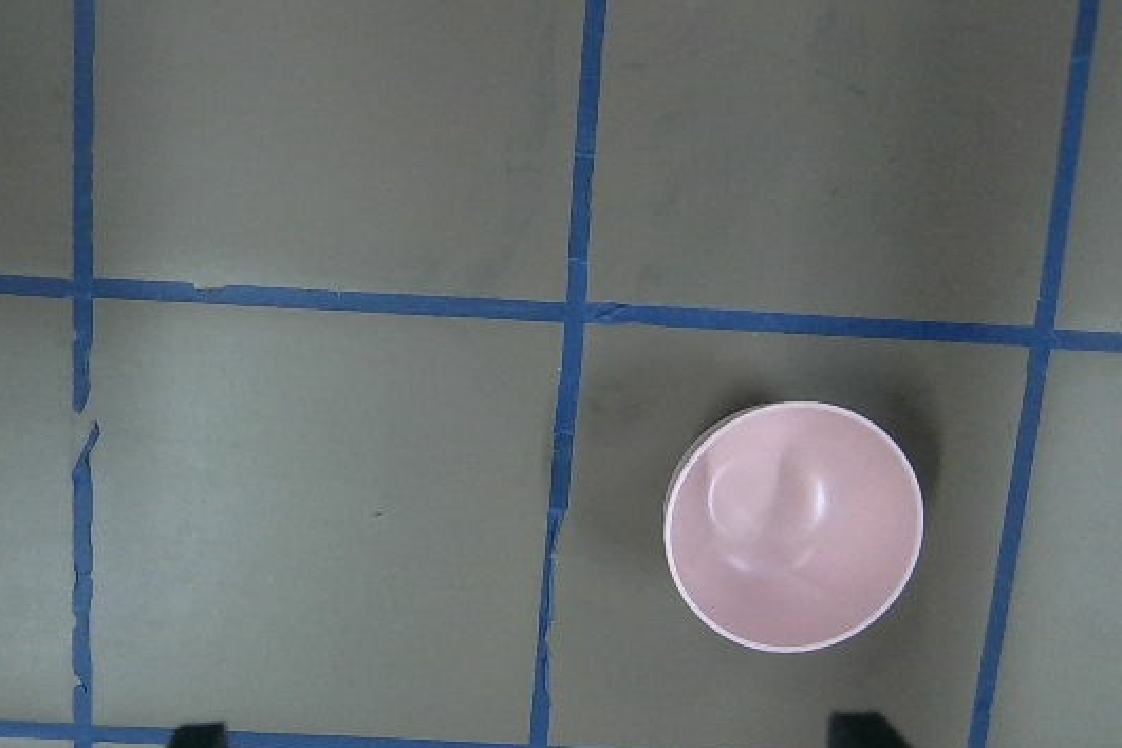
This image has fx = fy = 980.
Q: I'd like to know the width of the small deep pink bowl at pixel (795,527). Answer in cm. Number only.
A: 11.6
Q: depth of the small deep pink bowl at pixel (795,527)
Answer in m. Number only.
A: 0.494
